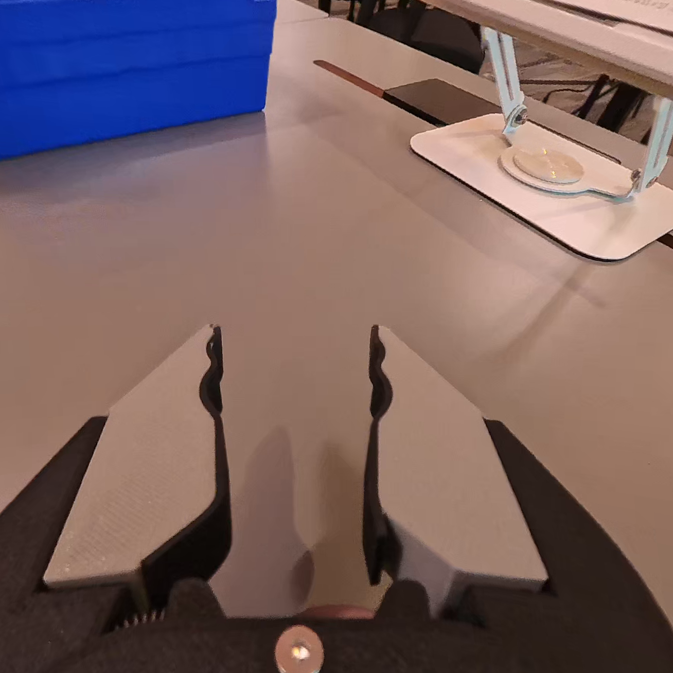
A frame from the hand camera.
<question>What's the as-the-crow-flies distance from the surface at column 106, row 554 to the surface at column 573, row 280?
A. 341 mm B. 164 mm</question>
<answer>A. 341 mm</answer>
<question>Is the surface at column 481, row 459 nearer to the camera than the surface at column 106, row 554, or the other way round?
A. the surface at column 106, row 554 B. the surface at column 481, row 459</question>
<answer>A. the surface at column 106, row 554</answer>
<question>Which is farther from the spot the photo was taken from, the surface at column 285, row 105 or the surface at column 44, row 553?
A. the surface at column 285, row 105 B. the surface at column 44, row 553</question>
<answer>A. the surface at column 285, row 105</answer>
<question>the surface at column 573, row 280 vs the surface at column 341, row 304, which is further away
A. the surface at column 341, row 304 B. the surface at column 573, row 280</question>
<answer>B. the surface at column 573, row 280</answer>
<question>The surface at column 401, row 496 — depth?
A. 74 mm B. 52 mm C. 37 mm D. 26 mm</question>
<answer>A. 74 mm</answer>
